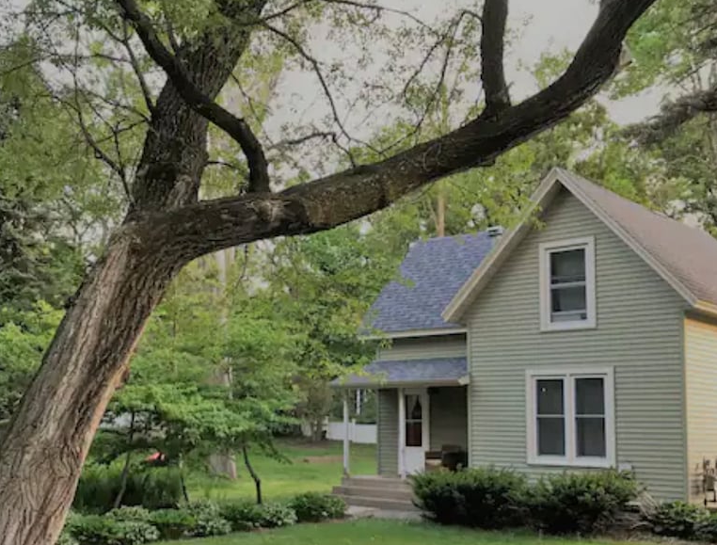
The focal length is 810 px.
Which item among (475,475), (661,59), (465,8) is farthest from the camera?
(475,475)

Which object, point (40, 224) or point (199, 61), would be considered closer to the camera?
point (199, 61)

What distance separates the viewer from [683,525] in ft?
37.8

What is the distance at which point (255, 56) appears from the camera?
7167mm

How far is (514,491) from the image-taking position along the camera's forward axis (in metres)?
12.2

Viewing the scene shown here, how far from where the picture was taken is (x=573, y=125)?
2222 centimetres

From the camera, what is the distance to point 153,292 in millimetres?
4725

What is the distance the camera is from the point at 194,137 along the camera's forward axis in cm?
557

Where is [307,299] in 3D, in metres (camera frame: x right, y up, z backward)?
(-0.72, -0.39, -11.31)

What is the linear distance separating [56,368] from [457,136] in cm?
271

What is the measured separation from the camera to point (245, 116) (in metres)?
8.28

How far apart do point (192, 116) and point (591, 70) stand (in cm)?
257

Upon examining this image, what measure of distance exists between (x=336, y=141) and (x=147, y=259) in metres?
2.43

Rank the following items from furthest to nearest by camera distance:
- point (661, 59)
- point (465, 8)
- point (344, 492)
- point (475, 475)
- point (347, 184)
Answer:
point (344, 492)
point (475, 475)
point (661, 59)
point (465, 8)
point (347, 184)

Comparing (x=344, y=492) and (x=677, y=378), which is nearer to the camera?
(x=677, y=378)

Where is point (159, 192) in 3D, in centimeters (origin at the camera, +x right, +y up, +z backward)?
(-131, 52, -528)

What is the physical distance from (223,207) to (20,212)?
1477 cm

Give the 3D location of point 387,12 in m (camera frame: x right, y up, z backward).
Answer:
(0.21, 1.97, -6.37)

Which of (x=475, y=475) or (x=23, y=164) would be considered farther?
(x=475, y=475)

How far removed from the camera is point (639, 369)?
14058 mm

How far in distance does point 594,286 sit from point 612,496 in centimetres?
434

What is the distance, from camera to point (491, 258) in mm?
15592

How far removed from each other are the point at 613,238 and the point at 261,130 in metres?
8.47
